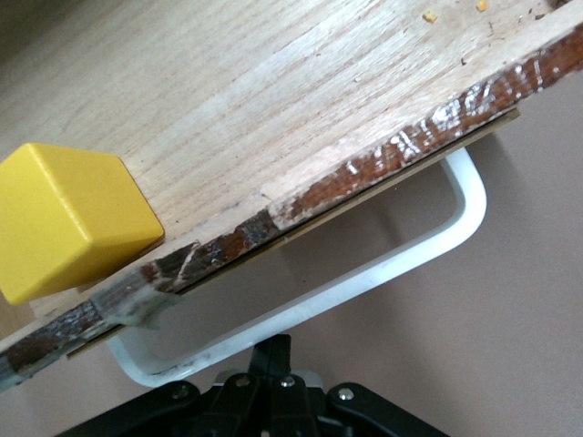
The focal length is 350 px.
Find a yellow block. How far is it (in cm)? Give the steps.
Position in the image: (77, 218)
Endpoints: (46, 145), (88, 282)
Apparent size = sqrt((88 - 46)^2 + (282 - 145)^2) = 143 px
True size ≈ 6.1 cm
Distance from the camera = focal length * true size / apparent size = 350 * 6.1 / 143 = 14.9 cm
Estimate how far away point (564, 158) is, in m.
0.236
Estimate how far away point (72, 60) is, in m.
0.183
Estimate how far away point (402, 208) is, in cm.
26.3
